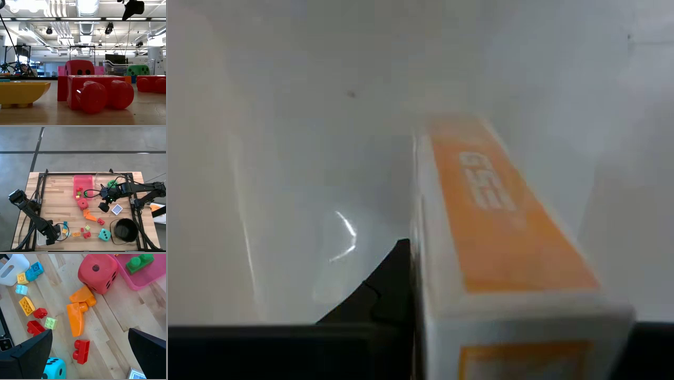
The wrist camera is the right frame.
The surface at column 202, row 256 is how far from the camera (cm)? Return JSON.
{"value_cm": 11.3}
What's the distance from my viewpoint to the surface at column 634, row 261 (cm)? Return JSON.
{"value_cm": 13.9}
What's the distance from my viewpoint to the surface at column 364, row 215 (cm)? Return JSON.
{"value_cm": 11.6}
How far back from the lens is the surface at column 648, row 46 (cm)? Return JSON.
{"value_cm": 11.5}
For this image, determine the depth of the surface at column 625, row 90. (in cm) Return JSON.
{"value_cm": 11.7}
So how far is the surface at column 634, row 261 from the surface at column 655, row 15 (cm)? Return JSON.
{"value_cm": 9.0}
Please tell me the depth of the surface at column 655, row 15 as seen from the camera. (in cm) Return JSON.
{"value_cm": 11.2}
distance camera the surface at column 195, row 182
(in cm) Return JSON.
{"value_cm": 10.3}
